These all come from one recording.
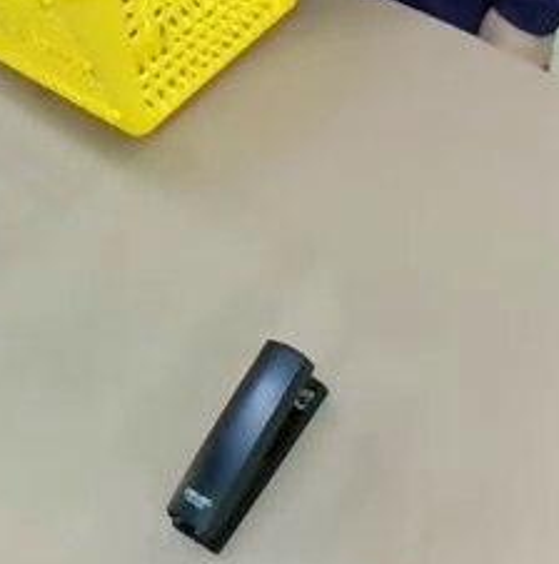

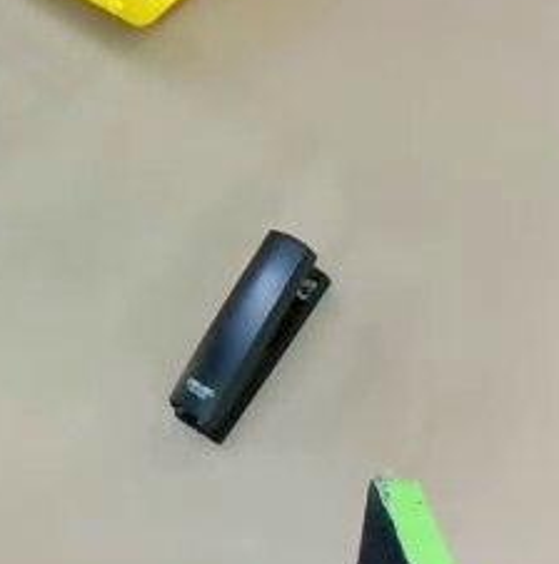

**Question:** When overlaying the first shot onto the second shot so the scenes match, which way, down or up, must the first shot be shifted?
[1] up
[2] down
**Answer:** 1

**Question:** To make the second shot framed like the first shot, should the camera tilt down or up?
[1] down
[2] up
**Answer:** 2

